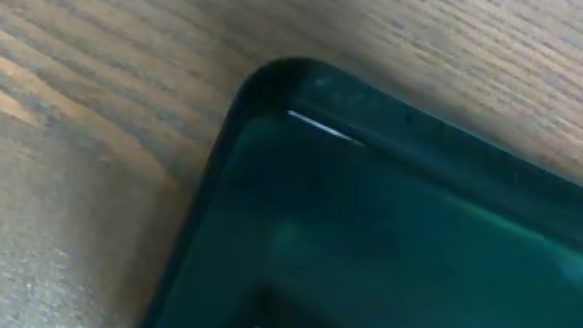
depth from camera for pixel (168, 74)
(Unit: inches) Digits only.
10.4
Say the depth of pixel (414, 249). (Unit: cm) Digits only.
27.4
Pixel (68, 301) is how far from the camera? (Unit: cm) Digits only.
22.9
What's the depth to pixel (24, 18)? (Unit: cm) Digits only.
25.1
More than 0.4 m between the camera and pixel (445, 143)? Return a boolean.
False
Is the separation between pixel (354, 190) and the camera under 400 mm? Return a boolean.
True
